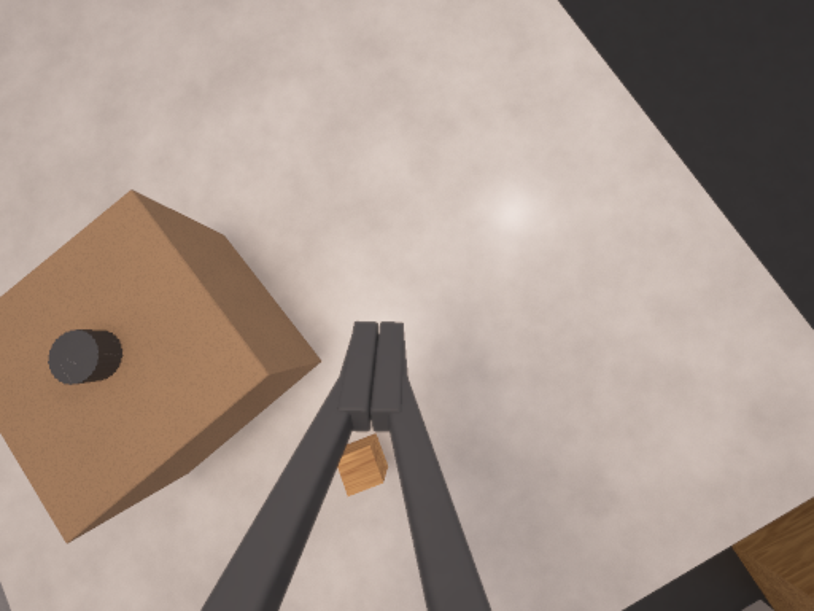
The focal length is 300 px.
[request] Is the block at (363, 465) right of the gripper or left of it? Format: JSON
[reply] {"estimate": "left"}
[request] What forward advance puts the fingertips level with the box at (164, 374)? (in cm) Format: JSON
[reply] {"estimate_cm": 2.3}
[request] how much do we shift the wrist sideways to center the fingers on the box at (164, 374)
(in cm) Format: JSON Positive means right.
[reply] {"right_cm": -13.5}
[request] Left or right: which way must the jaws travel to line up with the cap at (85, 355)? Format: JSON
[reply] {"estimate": "left"}
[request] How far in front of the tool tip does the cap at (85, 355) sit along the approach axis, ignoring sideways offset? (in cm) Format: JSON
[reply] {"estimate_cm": 2.4}
